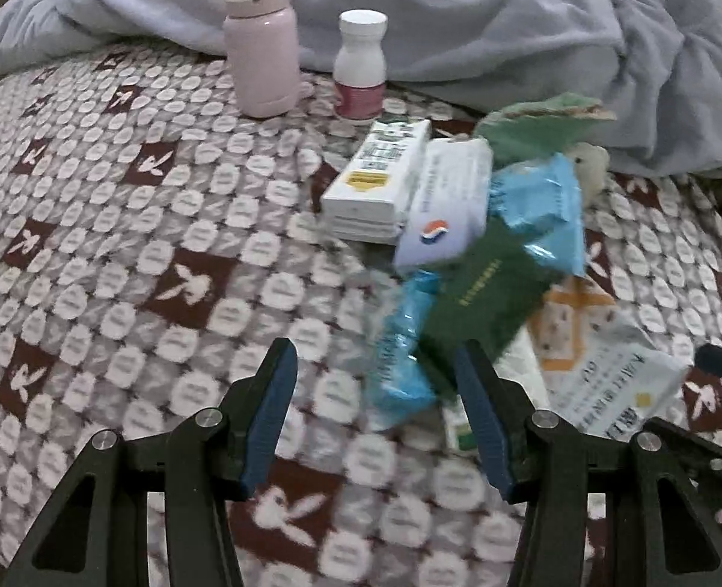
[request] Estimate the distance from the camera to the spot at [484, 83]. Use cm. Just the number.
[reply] 29.5
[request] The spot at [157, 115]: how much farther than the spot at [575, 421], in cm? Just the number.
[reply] 14.3
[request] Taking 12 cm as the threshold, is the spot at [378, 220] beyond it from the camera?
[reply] Yep.
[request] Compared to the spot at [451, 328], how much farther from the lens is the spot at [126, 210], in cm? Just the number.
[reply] 9.6
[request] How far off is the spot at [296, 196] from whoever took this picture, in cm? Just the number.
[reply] 26.8
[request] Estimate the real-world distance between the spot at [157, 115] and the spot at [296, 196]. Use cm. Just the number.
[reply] 21.3
